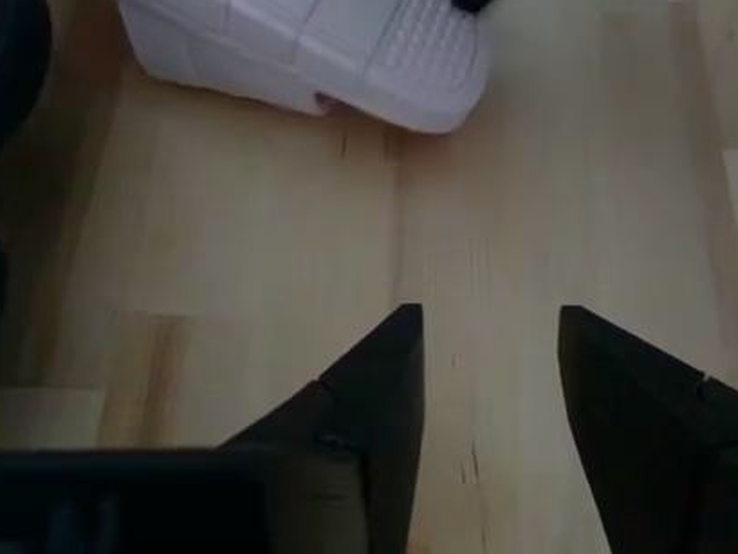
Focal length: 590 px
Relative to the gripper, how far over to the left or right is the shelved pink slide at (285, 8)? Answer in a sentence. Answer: It's 5.9 cm left.
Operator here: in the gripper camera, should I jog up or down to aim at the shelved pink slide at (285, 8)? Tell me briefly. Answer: Up.
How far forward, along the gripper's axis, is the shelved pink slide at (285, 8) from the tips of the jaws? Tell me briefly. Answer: 9.9 cm more.
